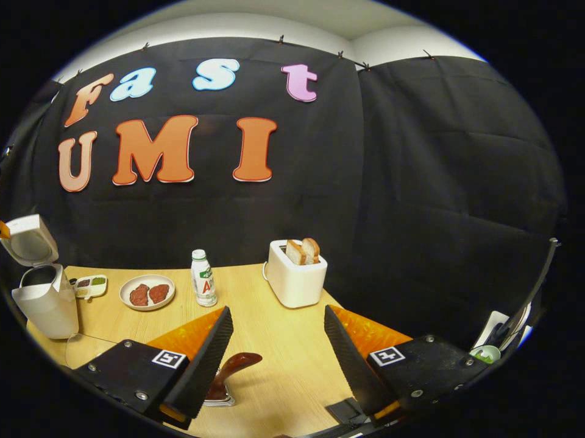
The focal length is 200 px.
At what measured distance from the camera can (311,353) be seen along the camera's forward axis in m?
0.340

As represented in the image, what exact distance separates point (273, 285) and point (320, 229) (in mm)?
450

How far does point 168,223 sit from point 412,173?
1040 millimetres

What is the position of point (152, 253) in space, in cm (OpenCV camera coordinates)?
(-61.1, 17.4, 68.3)

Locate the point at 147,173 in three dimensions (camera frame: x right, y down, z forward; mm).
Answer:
(-565, -209, 589)

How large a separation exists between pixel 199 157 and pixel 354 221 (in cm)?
82.8

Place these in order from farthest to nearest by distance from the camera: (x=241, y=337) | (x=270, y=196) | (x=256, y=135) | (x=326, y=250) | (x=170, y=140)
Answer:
(x=326, y=250) → (x=270, y=196) → (x=256, y=135) → (x=170, y=140) → (x=241, y=337)

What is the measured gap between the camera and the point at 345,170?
922 mm

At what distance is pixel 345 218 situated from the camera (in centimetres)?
98.8

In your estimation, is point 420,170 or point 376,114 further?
point 376,114

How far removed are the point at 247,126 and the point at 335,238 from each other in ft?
2.430

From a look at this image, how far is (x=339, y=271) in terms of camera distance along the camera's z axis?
41.42 inches

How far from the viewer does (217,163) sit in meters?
0.694

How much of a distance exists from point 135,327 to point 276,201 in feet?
2.490

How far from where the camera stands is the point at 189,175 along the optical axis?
0.665m

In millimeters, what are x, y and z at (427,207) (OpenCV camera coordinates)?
(535, -55, 634)

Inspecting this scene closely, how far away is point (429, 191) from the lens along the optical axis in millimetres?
624

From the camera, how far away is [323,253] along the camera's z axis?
992 mm

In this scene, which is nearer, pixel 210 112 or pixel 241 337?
pixel 241 337

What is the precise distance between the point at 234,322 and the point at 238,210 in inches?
19.64

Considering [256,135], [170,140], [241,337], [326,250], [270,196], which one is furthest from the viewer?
[326,250]

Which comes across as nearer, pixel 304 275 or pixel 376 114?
pixel 304 275

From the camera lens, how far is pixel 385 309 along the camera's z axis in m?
0.749
